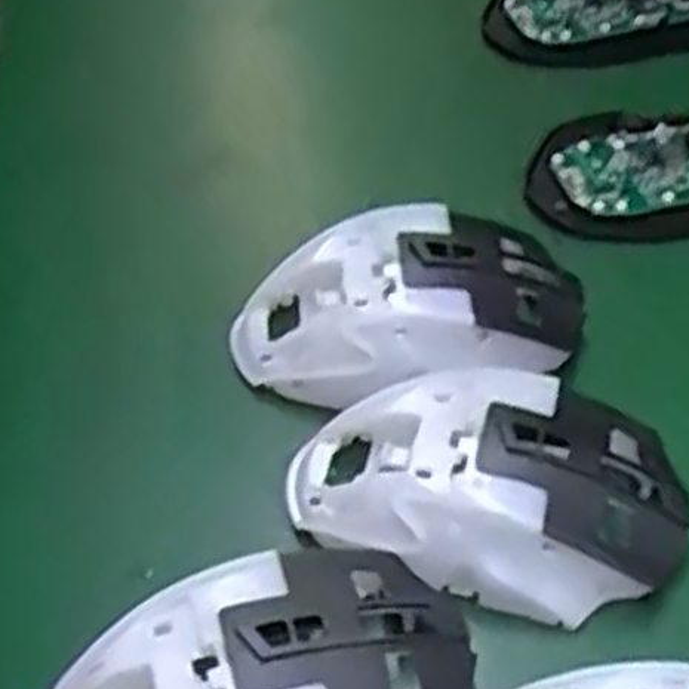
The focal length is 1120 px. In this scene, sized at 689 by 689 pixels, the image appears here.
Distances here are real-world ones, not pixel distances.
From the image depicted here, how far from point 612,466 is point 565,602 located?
42mm

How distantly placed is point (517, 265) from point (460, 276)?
2.4cm

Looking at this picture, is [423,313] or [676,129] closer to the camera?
[423,313]

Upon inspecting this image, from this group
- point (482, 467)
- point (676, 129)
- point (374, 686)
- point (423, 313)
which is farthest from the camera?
point (676, 129)

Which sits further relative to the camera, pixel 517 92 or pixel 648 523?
pixel 517 92

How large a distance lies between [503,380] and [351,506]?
57mm

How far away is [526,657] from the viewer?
305 millimetres

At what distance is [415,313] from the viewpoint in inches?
13.83

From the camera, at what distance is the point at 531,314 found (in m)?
0.362

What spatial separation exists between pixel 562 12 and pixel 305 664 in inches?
13.30

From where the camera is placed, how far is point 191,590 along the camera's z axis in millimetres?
280

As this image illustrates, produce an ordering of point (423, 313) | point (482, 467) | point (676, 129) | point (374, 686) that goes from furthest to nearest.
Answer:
point (676, 129) → point (423, 313) → point (482, 467) → point (374, 686)

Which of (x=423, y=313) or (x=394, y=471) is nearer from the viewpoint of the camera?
(x=394, y=471)

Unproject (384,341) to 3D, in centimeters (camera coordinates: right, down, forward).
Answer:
(1.3, -0.1, 34.8)

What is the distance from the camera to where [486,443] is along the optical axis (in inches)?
12.03

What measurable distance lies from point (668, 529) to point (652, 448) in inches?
1.18

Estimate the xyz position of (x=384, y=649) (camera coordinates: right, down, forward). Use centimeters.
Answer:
(1.0, 7.6, 27.5)

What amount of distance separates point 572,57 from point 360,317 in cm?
20.6

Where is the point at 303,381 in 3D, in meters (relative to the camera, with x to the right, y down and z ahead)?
(-0.013, 0.012, 0.358)

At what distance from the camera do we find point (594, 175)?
42.4cm

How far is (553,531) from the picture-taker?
0.295 metres

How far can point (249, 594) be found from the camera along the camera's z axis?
280 mm

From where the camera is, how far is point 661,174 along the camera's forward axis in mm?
425
